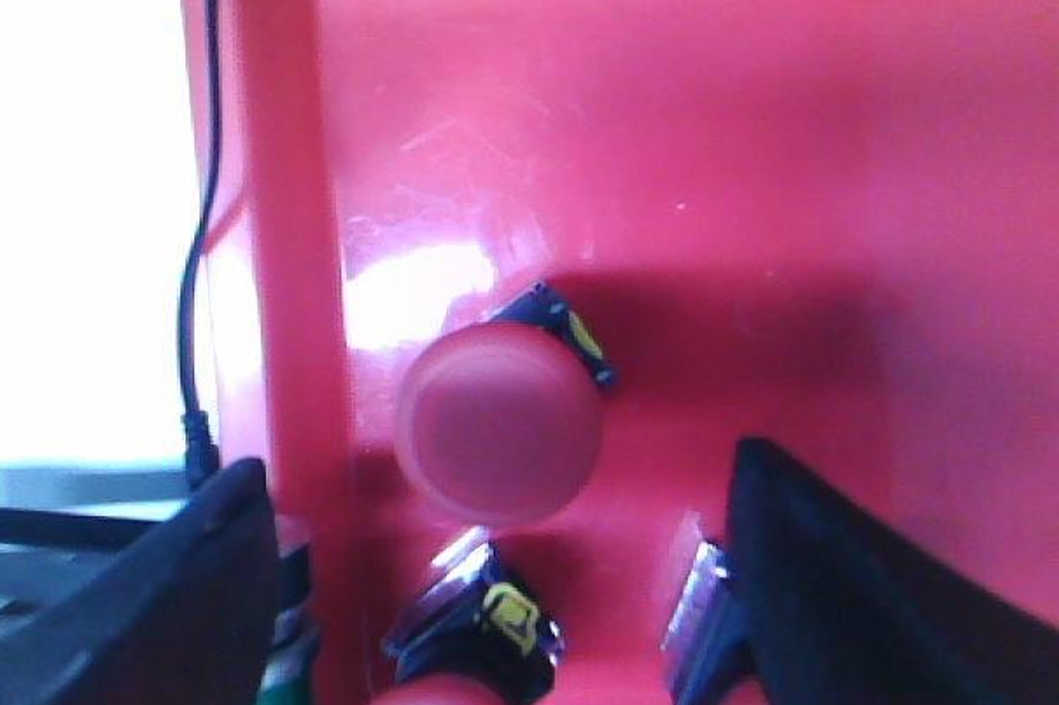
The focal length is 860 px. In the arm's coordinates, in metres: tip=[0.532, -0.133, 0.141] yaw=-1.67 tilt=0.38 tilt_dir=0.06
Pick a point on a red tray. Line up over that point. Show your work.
Red tray: at (746, 112)
Where the gripper would land: (526, 467)
Error right in the image ≈ 0.055 m
Error up in the image ≈ 0.075 m
Image right, in the arm's axes = (cos(yaw), sin(yaw)) = (cos(-1.67), sin(-1.67)) = (-0.099, -0.995)
Image up, in the arm's axes = (-sin(yaw), cos(yaw)) = (0.995, -0.099)
Move = error right · image right + error up · image up = 0.055 · (-0.099, -0.995) + 0.075 · (0.995, -0.099) = (0.069, -0.062) m
Target = tip + move = (0.532, -0.133) + (0.069, -0.062) = (0.601, -0.195) m
Length of the move = √(0.069² + (-0.062)²) = 0.093 m
Lined up before moving (within 0.02 m)? 0.093 ≥ 0.02, so no
